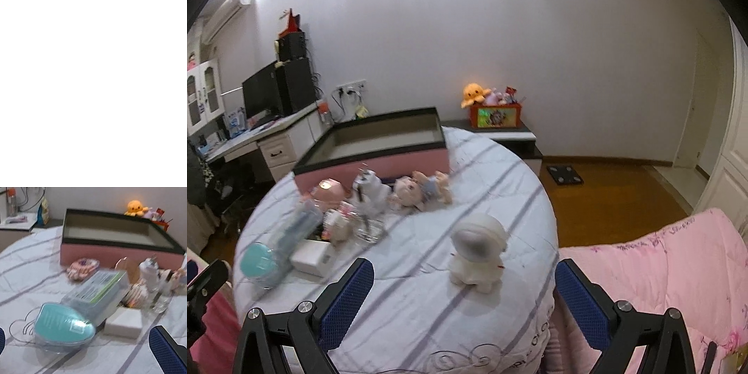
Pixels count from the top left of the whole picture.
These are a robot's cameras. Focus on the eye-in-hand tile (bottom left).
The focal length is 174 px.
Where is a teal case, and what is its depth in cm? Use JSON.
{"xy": [64, 324], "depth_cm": 18.9}
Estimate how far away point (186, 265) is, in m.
0.398
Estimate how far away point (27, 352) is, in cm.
18.8
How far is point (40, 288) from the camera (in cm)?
28.4
